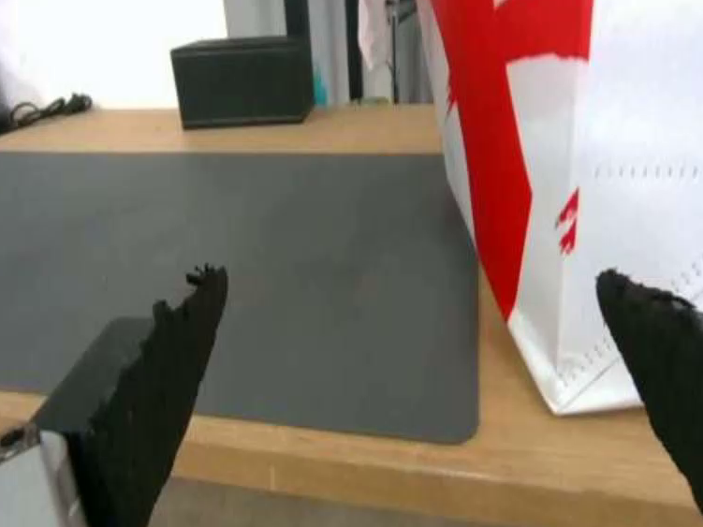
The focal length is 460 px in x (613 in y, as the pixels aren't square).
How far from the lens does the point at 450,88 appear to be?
0.869 ft

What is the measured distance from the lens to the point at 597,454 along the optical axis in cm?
23.1

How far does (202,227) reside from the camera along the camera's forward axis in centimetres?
46.0

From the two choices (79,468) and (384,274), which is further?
(384,274)

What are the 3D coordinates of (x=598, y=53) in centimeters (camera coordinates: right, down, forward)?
(10.2, -6.5, 18.4)

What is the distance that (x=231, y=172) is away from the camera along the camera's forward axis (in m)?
0.582

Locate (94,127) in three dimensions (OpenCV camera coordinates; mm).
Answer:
(-457, -181, 844)

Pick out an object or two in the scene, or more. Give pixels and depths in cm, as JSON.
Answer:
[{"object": "bag", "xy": [677, 162], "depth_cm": 19.2}]

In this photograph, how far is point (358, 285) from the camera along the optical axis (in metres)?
0.362

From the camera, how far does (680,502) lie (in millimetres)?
210

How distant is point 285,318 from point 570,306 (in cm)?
19.3

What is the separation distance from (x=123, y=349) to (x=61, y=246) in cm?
42.8

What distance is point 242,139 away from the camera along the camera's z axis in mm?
708

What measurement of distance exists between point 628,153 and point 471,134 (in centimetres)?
8.2

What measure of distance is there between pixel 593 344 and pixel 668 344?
14.8cm

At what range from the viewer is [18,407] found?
29.1 cm

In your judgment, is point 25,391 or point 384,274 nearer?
point 25,391

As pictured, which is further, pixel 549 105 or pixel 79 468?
pixel 549 105
